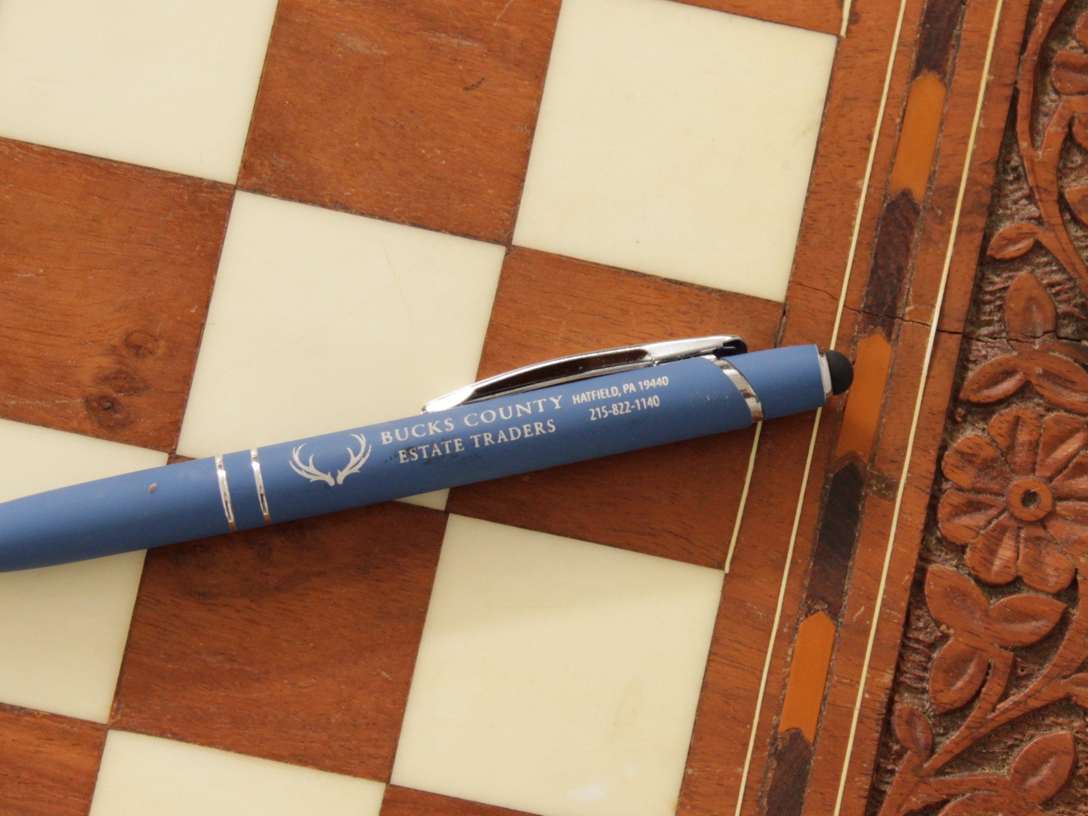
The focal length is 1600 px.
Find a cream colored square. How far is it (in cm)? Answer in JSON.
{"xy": [557, 677], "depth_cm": 21.9}
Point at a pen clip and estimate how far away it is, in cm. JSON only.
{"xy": [588, 365], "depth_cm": 21.9}
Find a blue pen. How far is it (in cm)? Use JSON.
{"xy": [385, 453], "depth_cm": 21.2}
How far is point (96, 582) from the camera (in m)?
0.218
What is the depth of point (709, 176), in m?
0.223
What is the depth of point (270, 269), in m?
0.221
